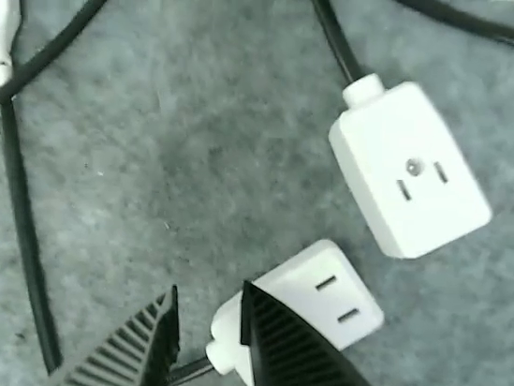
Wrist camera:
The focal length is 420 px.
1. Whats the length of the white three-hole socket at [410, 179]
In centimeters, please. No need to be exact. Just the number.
6
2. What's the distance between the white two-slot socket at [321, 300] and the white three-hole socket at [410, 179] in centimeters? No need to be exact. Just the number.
5
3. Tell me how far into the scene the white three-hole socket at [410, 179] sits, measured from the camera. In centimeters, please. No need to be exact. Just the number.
13
